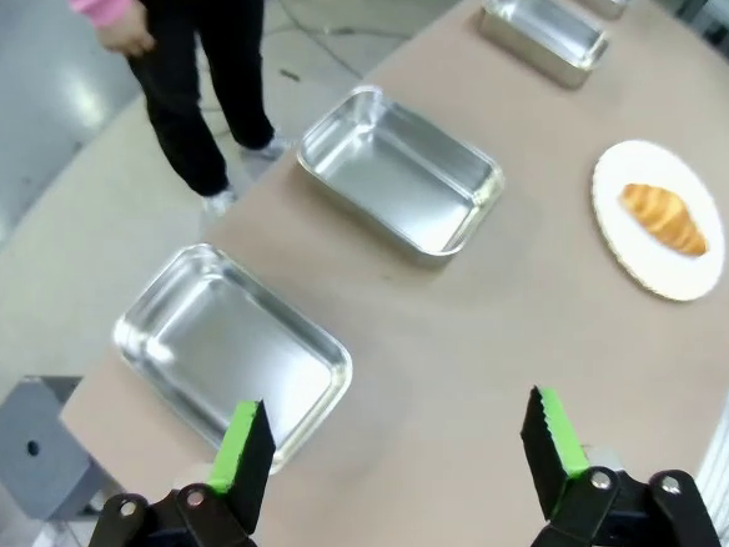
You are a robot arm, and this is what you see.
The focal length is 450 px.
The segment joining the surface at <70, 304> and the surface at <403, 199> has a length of 128.0 cm.
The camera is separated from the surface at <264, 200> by 45.4 cm.
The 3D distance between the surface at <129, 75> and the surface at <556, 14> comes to 165.0 cm.
